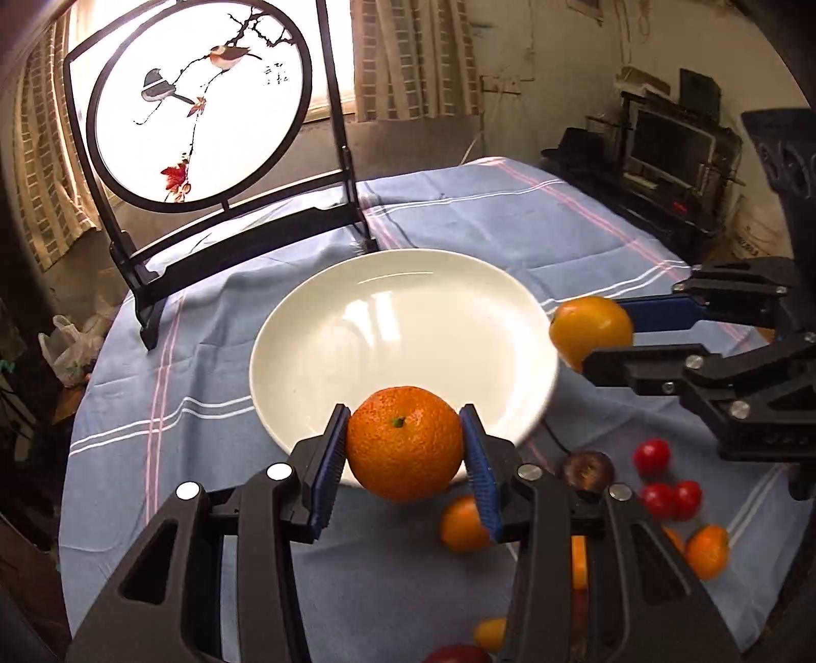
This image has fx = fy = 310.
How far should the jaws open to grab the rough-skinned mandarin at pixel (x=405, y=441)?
The width of the rough-skinned mandarin at pixel (x=405, y=441) is 4.0 cm.

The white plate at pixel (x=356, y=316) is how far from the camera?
The z-distance from the camera to the white plate at pixel (x=356, y=316) is 31.0 cm.

